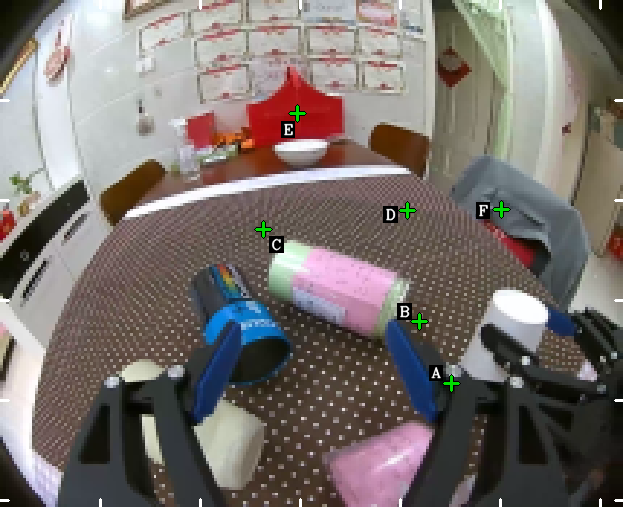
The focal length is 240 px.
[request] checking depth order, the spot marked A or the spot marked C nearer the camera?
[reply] the spot marked A
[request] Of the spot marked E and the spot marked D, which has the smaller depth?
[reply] the spot marked D
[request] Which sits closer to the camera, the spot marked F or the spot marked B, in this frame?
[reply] the spot marked B
